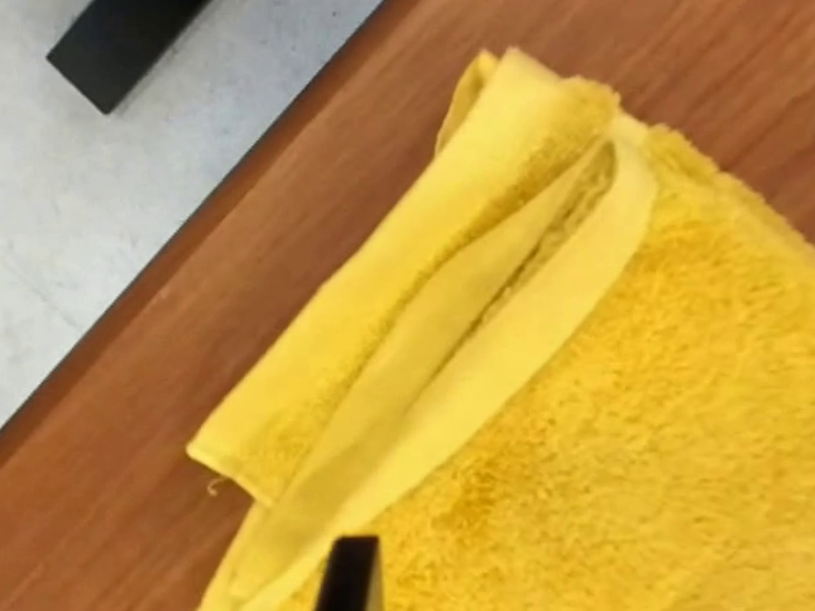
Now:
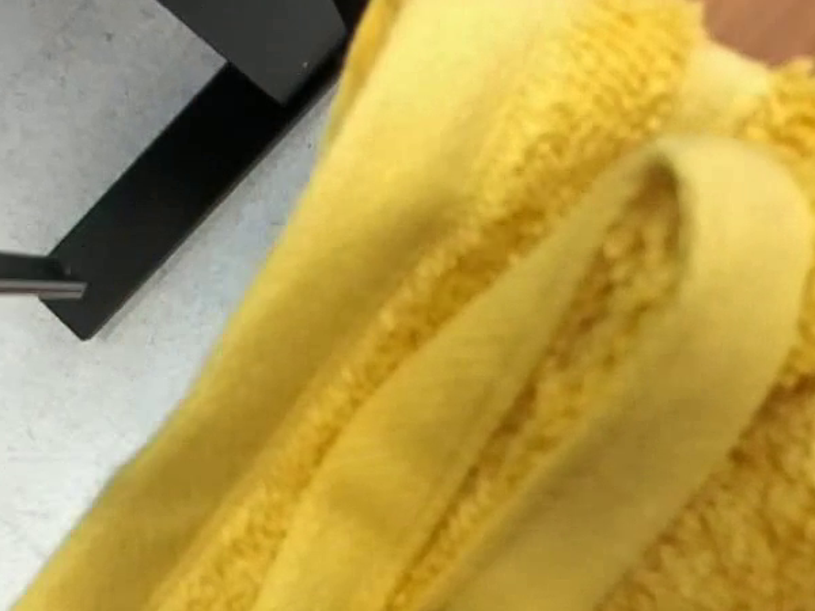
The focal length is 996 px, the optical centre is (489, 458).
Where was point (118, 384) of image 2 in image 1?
[136, 159]
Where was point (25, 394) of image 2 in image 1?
[49, 169]
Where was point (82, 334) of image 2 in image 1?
[102, 110]
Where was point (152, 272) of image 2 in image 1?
[167, 47]
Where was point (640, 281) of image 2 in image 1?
out of view
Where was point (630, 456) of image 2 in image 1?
out of view
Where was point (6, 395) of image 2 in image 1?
[31, 171]
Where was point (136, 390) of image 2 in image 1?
[154, 164]
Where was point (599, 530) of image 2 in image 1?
out of view
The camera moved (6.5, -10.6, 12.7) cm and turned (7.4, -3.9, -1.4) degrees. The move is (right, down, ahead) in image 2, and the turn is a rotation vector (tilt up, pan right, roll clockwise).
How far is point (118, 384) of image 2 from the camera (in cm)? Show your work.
In image 1: (136, 159)
Lens distortion: small
Corrected for the turn = (136, 159) rotated by (-7.4, 3.9, 1.4) degrees = (225, 292)
Parallax in x = 225 - 118 = 107 px
Pixels from centre = 225 - 489 = -264 px
Depth = (focal length * move right - pixels from centre * move ahead) / parallax = (996 * 6.5 - (-264) * 12.7) / 107 = (6474 - (-3352.8)) / 107 = 9826.8 / 107 = 91.8 cm
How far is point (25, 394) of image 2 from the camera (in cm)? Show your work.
In image 1: (49, 169)
Lens distortion: small
Corrected for the turn = (49, 169) rotated by (-7.4, 3.9, 1.4) degrees = (144, 301)
Parallax in x = 144 - 25 = 119 px
Pixels from centre = 144 - 489 = -345 px
Depth = (focal length * move right - pixels from centre * move ahead) / parallax = (996 * 6.5 - (-345) * 12.7) / 119 = (6474 - (-4381.5)) / 119 = 10855.5 / 119 = 91.2 cm
